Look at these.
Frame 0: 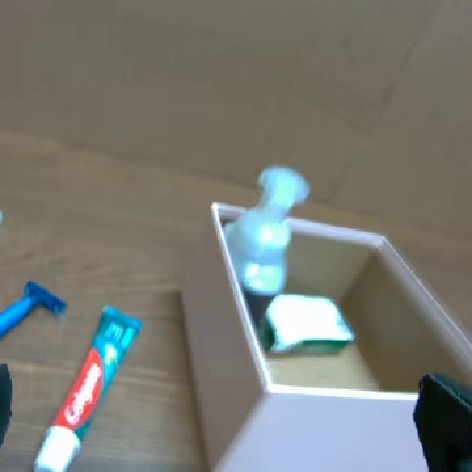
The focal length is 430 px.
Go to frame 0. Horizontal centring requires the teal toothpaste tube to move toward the right.
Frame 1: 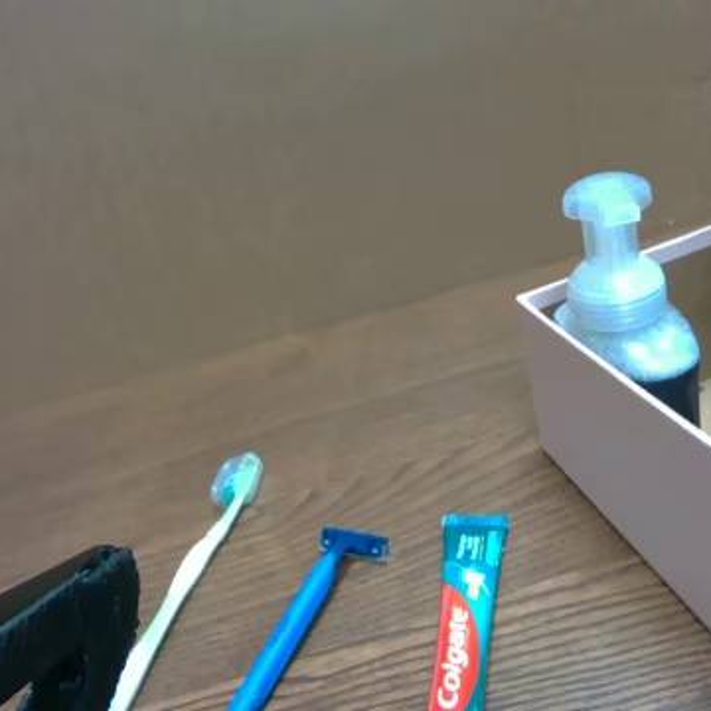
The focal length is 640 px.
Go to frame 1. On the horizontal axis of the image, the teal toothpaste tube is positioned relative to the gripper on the right.
